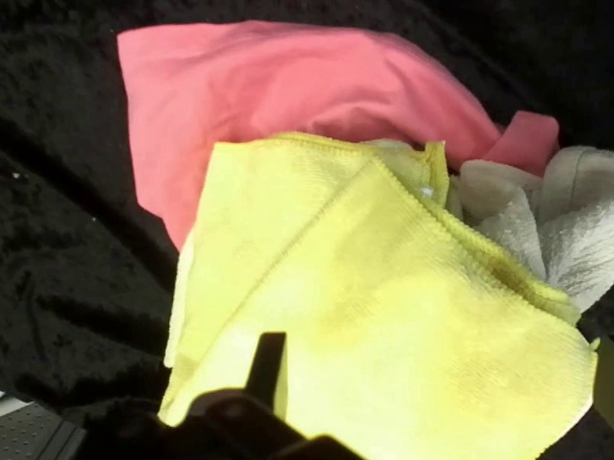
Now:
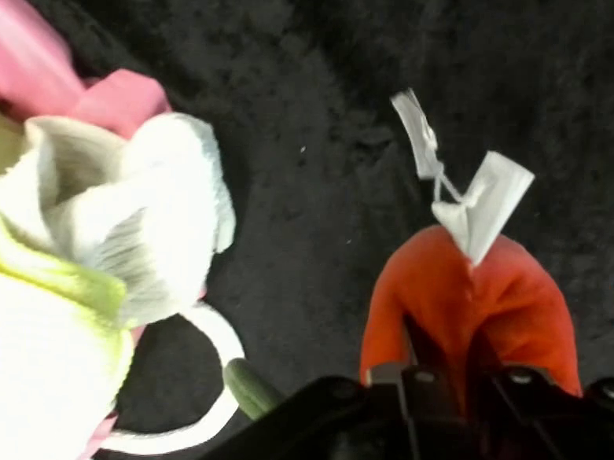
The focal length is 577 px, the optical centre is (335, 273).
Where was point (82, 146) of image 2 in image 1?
[501, 185]
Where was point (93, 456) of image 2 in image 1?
hidden
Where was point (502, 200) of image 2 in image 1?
out of view
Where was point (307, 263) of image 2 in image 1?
out of view
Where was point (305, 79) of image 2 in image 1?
out of view
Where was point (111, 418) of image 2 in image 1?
hidden
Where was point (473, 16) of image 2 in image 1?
out of view
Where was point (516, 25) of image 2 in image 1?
out of view
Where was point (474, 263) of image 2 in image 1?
out of view
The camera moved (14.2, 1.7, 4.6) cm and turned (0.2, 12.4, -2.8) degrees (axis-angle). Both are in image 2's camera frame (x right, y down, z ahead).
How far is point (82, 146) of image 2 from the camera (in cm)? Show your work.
In image 1: (501, 185)
Lens distortion: small
Corrected for the turn = (501, 185) rotated by (-0.2, -12.4, 2.8) degrees = (376, 195)
Shift in x = 376 − 82 = 294 px
Pixels from centre = 376 − 335 = 41 px
Depth = (focal length × move right − pixels from centre × move ahead) / shift = (577 × 14.2 − 41 × 4.6) / 294 = (8193.4 − 188.6) / 294 = 8004.8 / 294 = 27.2 cm
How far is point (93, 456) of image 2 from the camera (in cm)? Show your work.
In image 1: hidden, so can't triangulate
Estimated depth ≈ 40.7 cm
